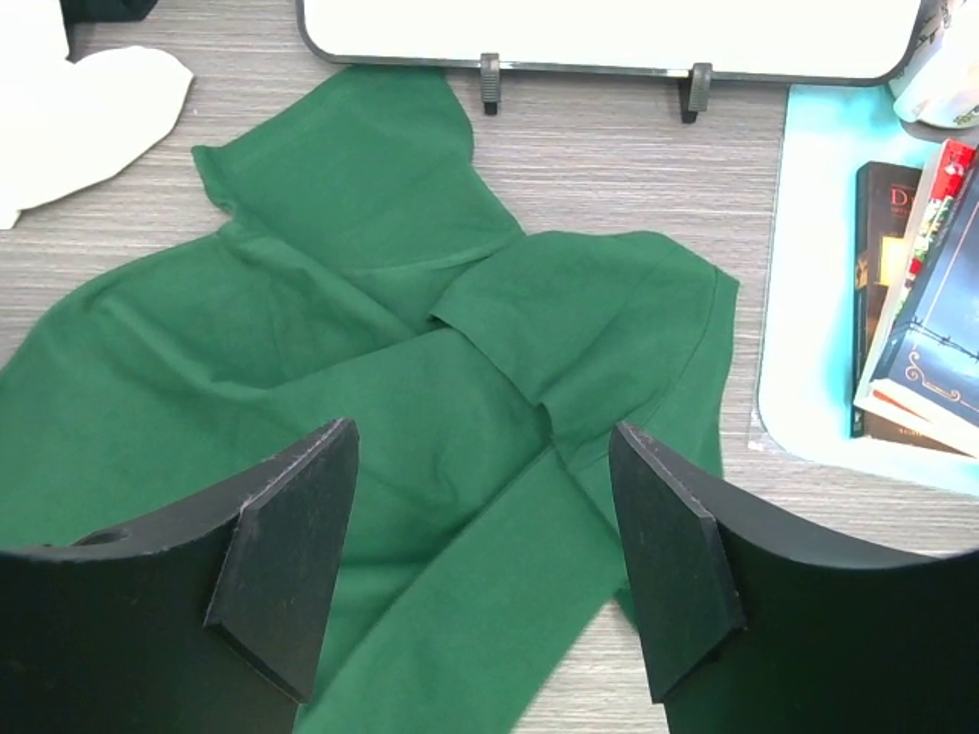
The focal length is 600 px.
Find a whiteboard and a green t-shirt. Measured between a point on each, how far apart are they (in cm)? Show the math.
Whiteboard: pixel (817, 38), depth ≈ 39.9 cm
Green t-shirt: pixel (369, 289), depth ≈ 39.2 cm
Gap across the image ≈ 34.5 cm
Depth gap = 39.9 - 39.2 = 0.7 cm
Distance = √(gap across the image² + depth gap²) = √(34.5² + 0.7²) = 34.5 cm
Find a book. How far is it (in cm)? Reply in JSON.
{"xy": [926, 370], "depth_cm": 33.7}
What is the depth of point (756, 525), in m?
0.08
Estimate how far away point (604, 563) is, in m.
0.33
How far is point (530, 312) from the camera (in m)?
0.37
